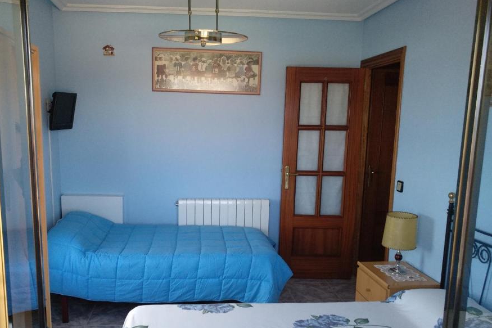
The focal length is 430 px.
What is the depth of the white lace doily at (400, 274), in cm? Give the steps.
Edge pixels: (374, 265), (426, 279)
Physical size ≈ 37.0 cm
Size in the image = √((426 - 374)² + (279 - 265)²) = 54 px
Distance = focal length × physical size / size in the image = 430 × 37.0 / 54 = 294.6 cm
